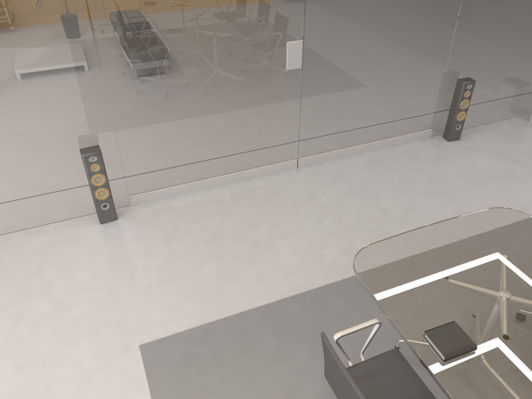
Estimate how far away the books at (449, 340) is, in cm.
218.0
